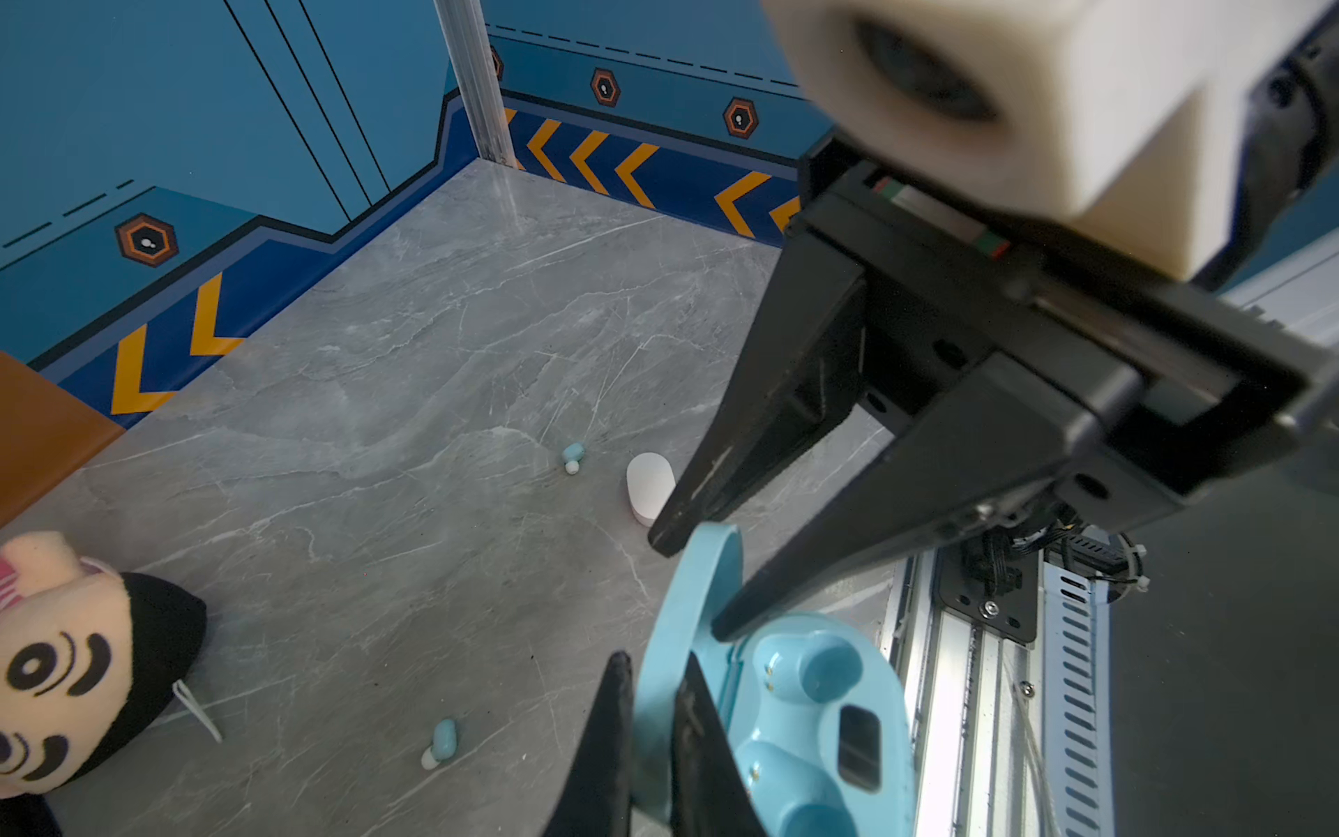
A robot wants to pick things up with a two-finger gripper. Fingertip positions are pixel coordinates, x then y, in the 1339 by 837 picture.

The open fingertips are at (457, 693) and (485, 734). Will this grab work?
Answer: No

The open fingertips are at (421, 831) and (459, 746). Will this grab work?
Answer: No

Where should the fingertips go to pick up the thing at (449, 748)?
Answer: [[425, 785], [462, 708]]

